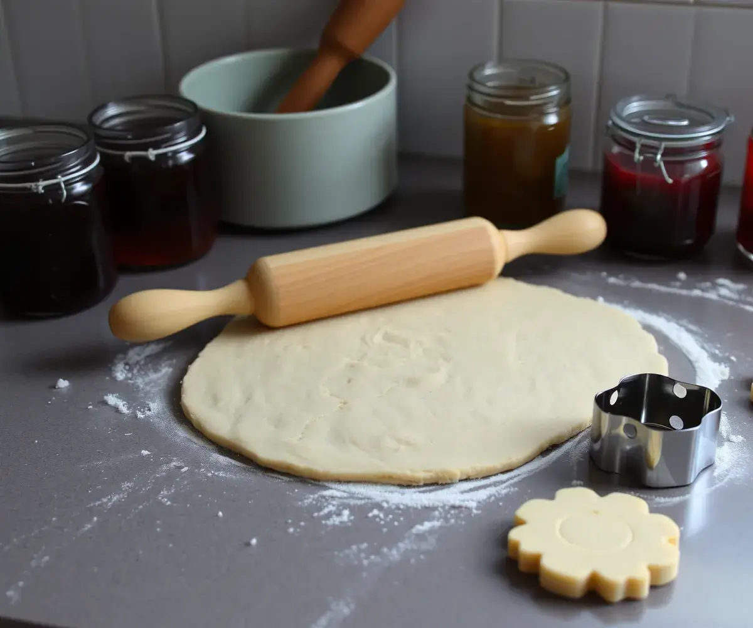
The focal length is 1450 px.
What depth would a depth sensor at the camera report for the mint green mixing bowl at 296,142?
115 cm
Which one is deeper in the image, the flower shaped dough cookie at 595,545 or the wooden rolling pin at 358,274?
The wooden rolling pin
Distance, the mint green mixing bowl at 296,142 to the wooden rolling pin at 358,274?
15 cm
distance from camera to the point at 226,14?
128 cm
